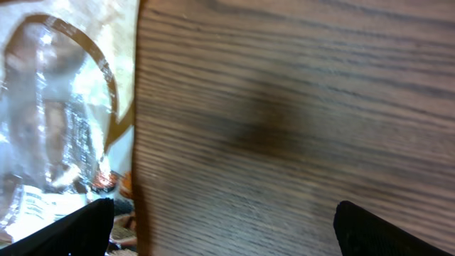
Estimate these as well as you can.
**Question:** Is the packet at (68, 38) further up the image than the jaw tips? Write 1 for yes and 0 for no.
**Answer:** 1

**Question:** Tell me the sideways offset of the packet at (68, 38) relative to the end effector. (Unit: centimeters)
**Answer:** left by 8.6

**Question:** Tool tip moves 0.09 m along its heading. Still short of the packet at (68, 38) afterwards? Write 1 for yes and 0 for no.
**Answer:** 0

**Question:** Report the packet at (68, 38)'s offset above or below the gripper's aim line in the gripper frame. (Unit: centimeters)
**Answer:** up by 6.4

